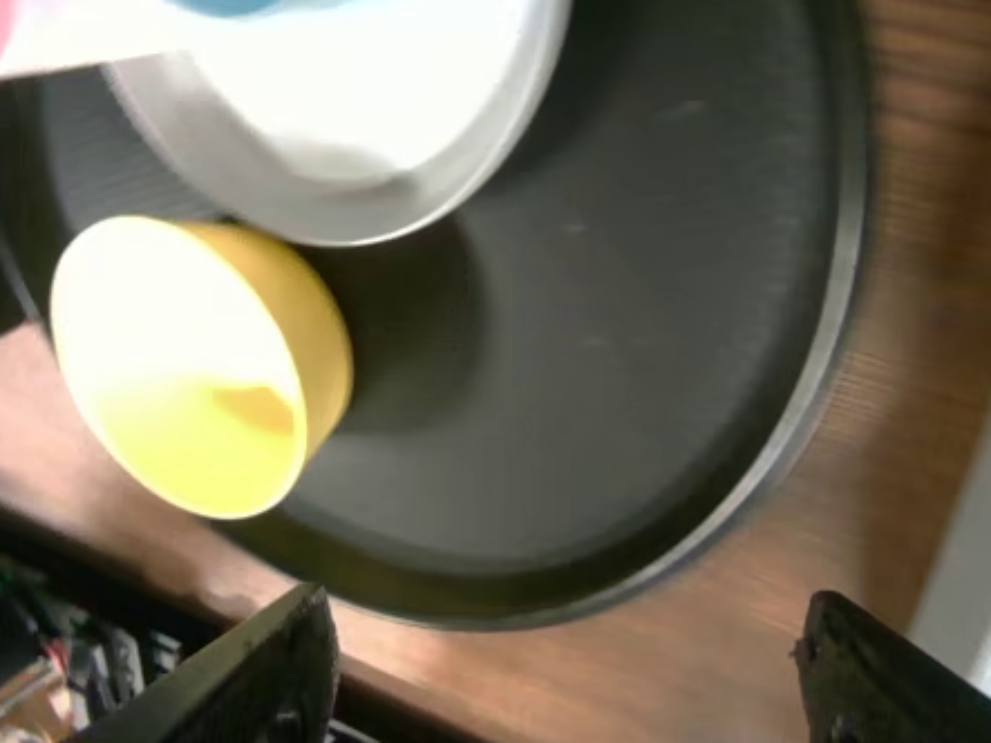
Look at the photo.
Would a 3 inches slot accommodate the cup at column 200, row 330 widthwise? -> no
Any idea how far the plate at column 338, row 121 is from the cup at column 200, row 330? Answer in a sentence. -> The straight-line distance between the plate at column 338, row 121 and the cup at column 200, row 330 is 4.8 inches.
